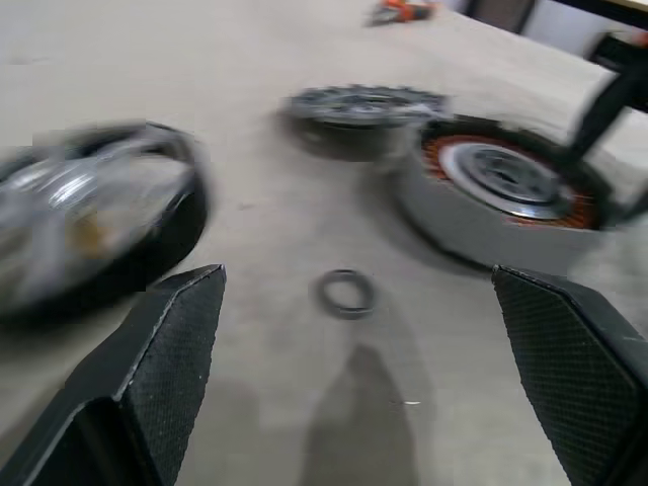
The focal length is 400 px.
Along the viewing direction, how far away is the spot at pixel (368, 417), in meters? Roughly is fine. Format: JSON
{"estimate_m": 0.10}
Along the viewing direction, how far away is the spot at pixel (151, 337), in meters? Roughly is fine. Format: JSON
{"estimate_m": 0.06}
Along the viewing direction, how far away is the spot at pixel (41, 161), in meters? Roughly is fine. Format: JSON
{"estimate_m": 0.12}
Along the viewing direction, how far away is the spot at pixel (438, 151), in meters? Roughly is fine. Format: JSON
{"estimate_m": 0.18}
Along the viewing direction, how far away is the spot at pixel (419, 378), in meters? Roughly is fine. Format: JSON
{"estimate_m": 0.12}
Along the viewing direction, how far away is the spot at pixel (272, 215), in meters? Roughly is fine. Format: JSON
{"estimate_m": 0.16}
